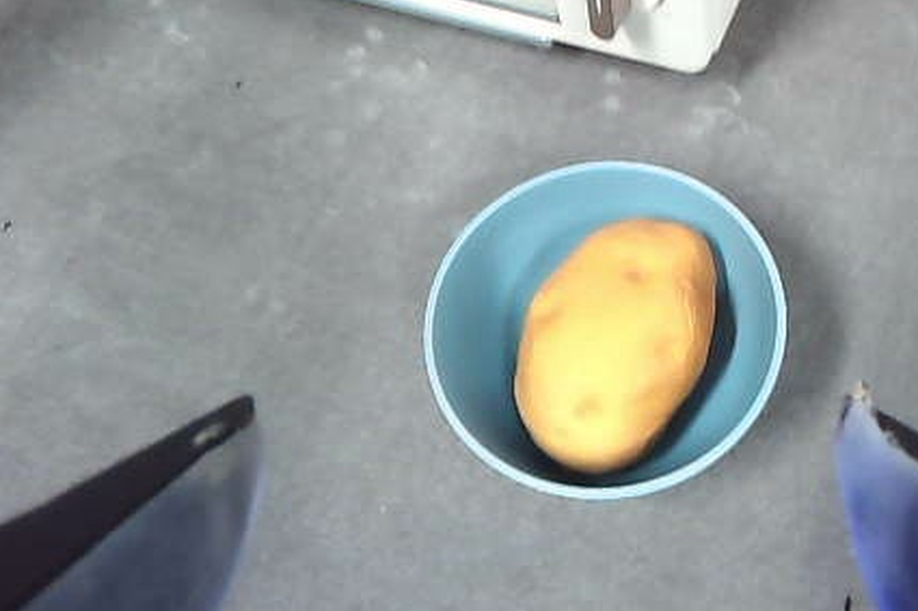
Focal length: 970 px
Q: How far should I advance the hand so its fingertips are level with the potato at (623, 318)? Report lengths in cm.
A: 17.4 centimetres
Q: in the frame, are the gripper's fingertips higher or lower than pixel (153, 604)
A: higher
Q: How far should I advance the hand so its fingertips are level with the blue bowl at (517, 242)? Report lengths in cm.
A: 22.2 centimetres
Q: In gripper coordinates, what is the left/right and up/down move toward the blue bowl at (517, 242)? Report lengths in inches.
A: 0.5 inches to the left, 2.4 inches down
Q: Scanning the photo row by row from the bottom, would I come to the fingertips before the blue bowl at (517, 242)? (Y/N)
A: Y
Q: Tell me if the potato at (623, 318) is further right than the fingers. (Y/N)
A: Y
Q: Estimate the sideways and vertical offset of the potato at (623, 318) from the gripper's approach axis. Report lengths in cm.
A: 2.4 centimetres to the right, 7.0 centimetres down
